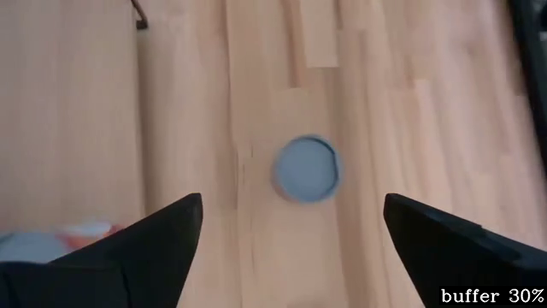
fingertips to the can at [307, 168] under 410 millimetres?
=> Yep.
